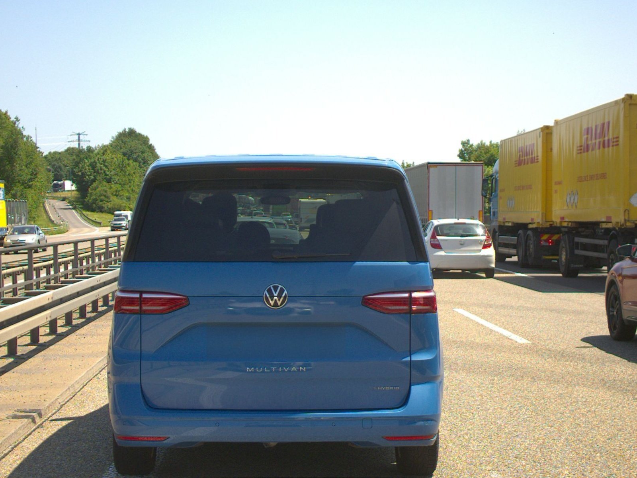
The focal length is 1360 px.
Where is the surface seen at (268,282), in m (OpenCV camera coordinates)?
(-0.27, 0.23, 7.20)

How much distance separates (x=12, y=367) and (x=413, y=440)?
6892 mm

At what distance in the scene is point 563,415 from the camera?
10710mm

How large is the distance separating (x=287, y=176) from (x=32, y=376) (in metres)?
6.01

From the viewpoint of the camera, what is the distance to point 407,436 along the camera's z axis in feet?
23.6

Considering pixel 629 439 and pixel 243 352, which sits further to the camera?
pixel 629 439

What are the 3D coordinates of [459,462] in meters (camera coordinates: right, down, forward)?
(0.89, 1.39, 8.58)

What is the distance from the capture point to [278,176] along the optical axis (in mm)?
7241

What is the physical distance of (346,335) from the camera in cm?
724

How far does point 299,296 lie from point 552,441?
3.29 meters

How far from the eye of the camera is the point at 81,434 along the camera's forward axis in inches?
380

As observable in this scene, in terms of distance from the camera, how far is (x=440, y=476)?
7.53 metres

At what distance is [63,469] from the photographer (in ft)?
27.3

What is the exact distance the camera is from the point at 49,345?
603 inches

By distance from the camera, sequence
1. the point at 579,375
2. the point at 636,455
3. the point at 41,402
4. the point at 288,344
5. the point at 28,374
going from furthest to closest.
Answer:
the point at 579,375
the point at 28,374
the point at 41,402
the point at 636,455
the point at 288,344

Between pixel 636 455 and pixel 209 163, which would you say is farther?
pixel 636 455

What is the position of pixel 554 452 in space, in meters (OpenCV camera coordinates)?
(1.54, 1.39, 8.96)

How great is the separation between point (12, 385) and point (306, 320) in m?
5.38

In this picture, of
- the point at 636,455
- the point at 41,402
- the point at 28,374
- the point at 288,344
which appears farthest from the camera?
the point at 28,374

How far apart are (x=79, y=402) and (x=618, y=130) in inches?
813

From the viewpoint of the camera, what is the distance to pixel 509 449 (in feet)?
30.0

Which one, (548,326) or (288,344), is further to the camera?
(548,326)

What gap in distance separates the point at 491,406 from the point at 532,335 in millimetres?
6891
